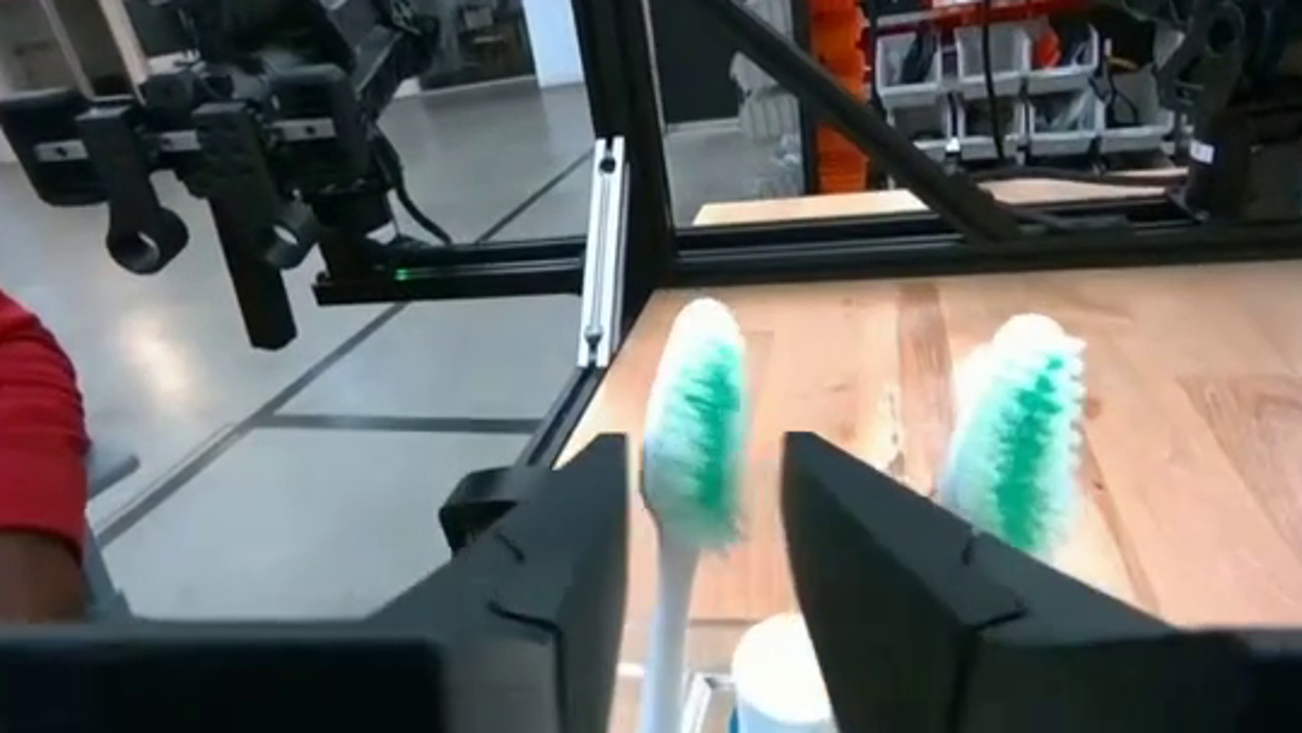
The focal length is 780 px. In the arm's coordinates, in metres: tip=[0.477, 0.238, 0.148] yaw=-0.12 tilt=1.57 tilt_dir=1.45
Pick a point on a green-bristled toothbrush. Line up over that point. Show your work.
Green-bristled toothbrush: at (695, 452)
Where the gripper would land: below the image
Error right in the image ≈ -0.001 m
Error up in the image ≈ 0.007 m
Image right, in the arm's axes = (cos(yaw), sin(yaw)) = (cos(-0.12), sin(-0.12)) = (0.993, -0.120)
Image up, in the arm's axes = (-sin(yaw), cos(yaw)) = (0.120, 0.993)
Move = error right * image right + error up * image up = -0.001 * (0.993, -0.120) + 0.007 * (0.120, 0.993) = (0.000, 0.007) m
Goal = tip + move = (0.477, 0.238) + (0.000, 0.007) = (0.477, 0.245) m
Length of the move = sqrt(0.000^2 + 0.007^2) = 0.007 m
Lined up already (within 0.02 m)? 0.007 < 0.02, so yes
